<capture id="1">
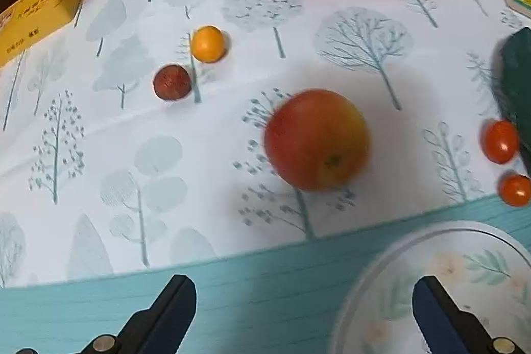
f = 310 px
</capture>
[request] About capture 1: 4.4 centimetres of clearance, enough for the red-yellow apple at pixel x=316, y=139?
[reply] no
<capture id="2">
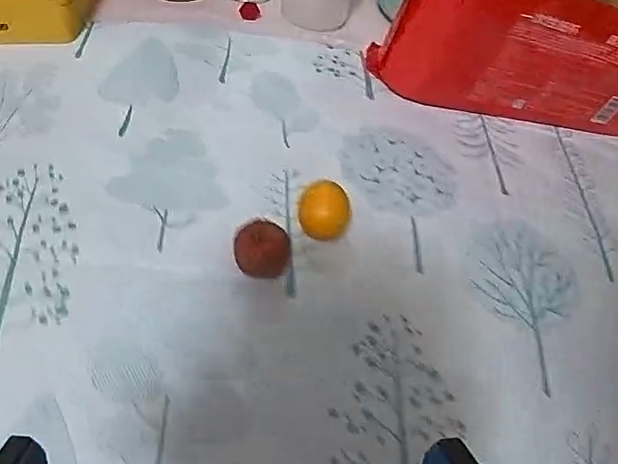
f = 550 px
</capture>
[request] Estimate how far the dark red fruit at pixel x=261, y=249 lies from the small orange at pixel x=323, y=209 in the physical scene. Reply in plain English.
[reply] The vector from the small orange at pixel x=323, y=209 to the dark red fruit at pixel x=261, y=249 has a length of 4.8 centimetres.
